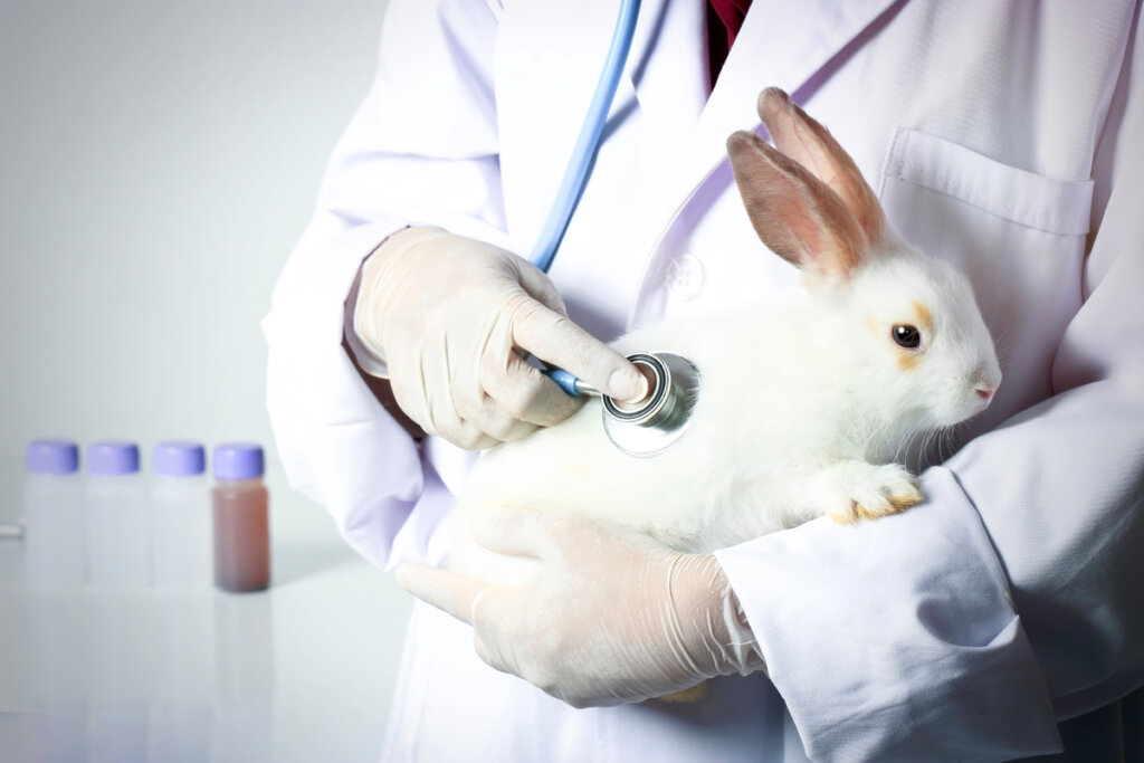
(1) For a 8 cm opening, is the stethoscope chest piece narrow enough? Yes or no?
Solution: Yes
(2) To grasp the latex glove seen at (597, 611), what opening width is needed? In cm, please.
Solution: ~8.0 cm
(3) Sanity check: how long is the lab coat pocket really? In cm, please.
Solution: ~13.5 cm
